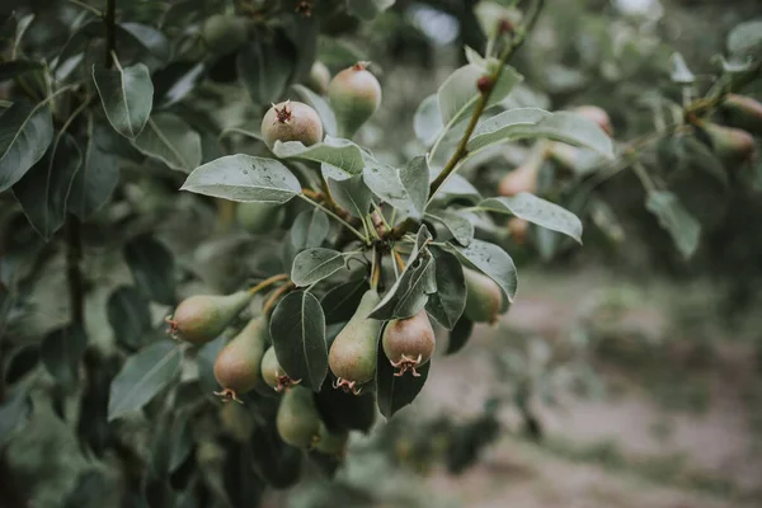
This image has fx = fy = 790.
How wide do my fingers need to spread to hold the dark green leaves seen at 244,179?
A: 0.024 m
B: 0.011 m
A
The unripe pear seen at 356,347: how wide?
0.023 m.
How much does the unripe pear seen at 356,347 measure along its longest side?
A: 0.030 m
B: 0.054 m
B
